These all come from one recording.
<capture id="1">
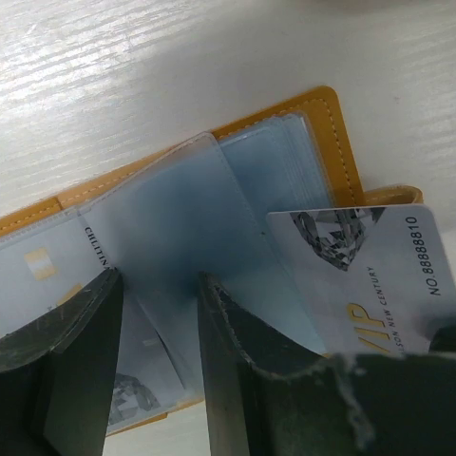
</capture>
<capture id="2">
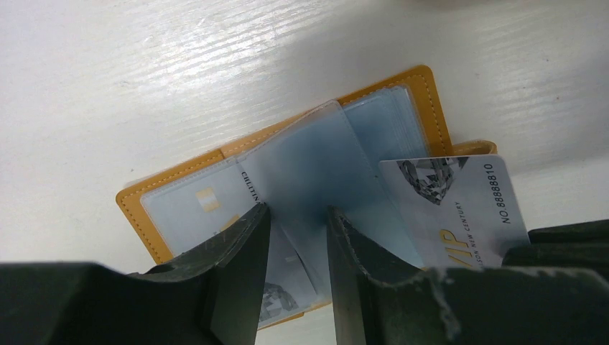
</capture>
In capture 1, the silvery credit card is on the right.
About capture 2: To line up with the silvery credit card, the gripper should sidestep right.
